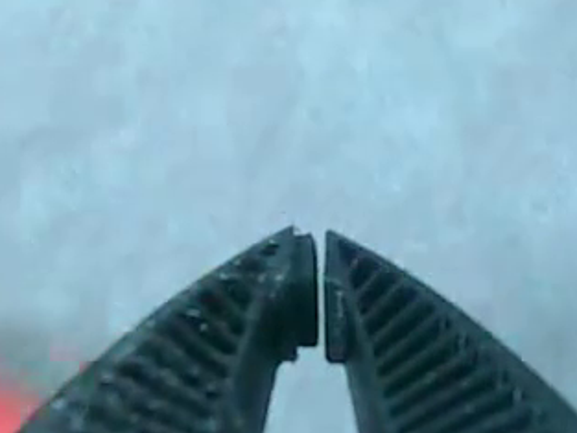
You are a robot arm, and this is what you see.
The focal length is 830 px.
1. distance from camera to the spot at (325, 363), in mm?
Around 205 mm
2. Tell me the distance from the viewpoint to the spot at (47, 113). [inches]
Around 9 in
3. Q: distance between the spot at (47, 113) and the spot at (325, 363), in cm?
Around 10 cm
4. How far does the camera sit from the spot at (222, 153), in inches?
Around 9 in
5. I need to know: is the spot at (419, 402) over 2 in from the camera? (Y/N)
Y
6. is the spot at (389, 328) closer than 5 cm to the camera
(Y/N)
N
